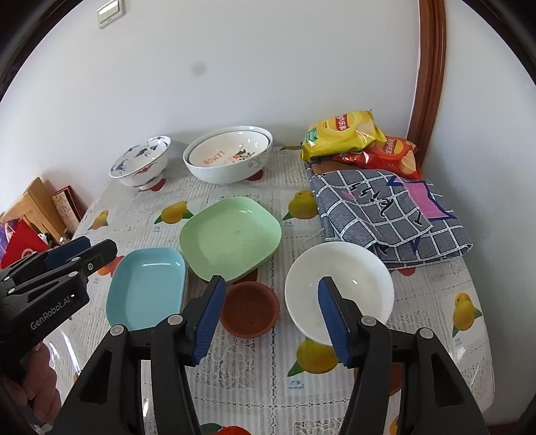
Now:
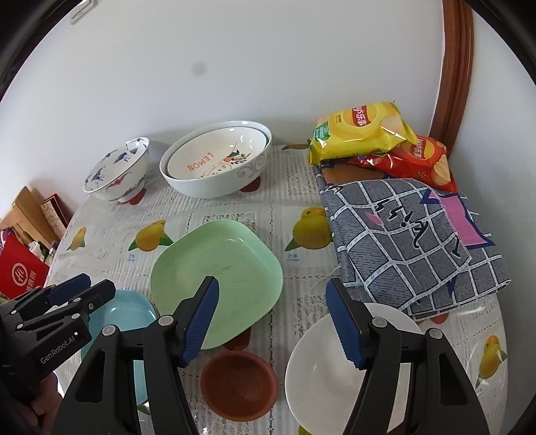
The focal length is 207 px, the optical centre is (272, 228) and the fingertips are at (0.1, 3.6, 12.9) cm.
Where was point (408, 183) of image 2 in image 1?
[378, 172]
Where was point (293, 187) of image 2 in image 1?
[288, 177]
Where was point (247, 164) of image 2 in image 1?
[254, 157]
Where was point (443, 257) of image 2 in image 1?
[406, 224]
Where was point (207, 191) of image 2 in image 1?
[222, 177]
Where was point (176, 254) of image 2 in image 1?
[199, 222]
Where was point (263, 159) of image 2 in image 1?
[266, 155]
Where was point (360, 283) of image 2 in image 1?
[338, 238]
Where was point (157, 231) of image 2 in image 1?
[181, 208]
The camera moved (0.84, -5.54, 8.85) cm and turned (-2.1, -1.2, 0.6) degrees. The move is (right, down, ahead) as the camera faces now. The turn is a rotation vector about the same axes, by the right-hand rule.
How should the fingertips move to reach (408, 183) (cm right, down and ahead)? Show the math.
Match in image 1: (378, 172)
Lens distortion: too large to triangulate
Depth by eye ≈ 24.8 cm
Right of the camera ≈ 19.8 cm
Down from the camera ≈ -6.5 cm
Offset = (right, down, depth) − fingertips = (19.8, -6.5, 24.8) − (0.1, 3.6, 12.9) = (19.7, -10.1, 11.9) cm
Between the fingers? no
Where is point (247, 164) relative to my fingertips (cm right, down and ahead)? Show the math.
Match in image 1: (254, 157)
Lens distortion: too large to triangulate
Depth by eye ≈ 26.7 cm
Right of the camera ≈ -3.4 cm
Down from the camera ≈ -8.6 cm
Offset = (right, down, depth) − fingertips = (-3.4, -8.6, 26.7) − (0.1, 3.6, 12.9) = (-3.5, -12.2, 13.8) cm
Between the fingers? no
